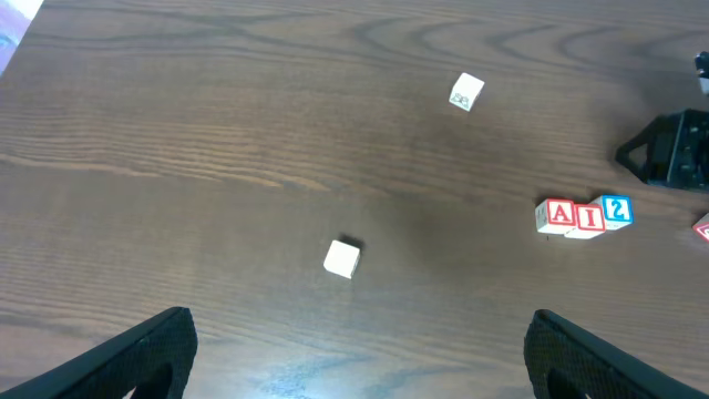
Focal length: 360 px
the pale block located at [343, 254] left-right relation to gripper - left
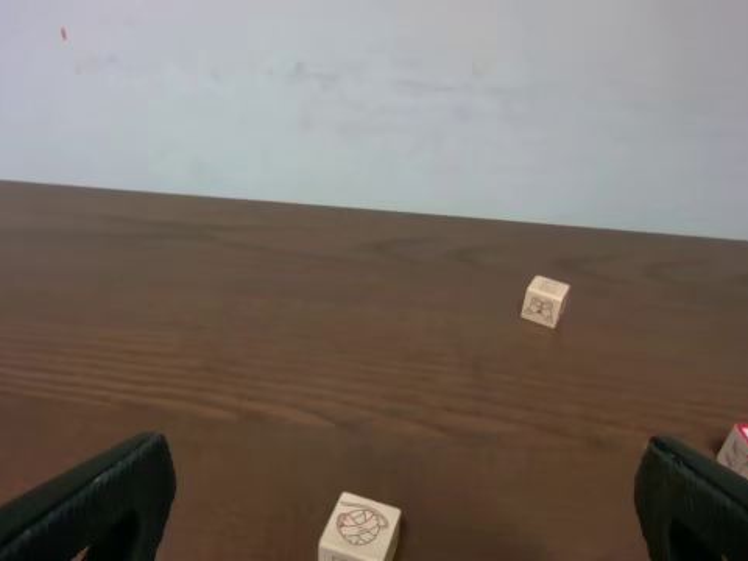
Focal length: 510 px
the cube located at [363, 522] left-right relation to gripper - left
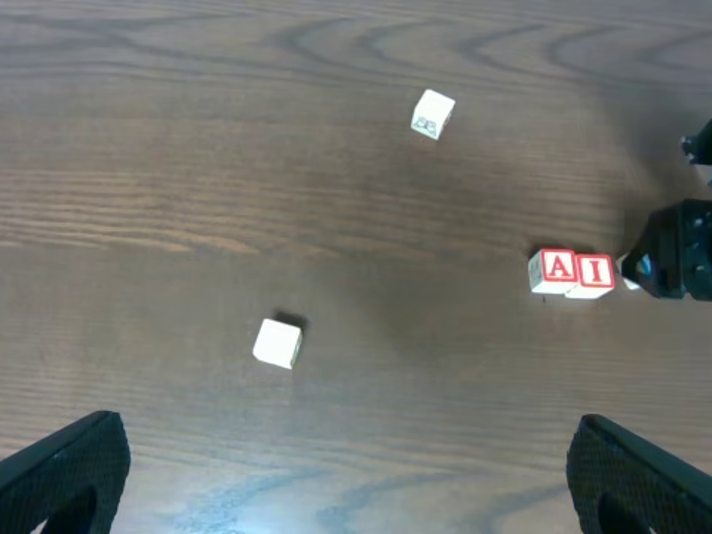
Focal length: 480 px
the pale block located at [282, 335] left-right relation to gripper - left
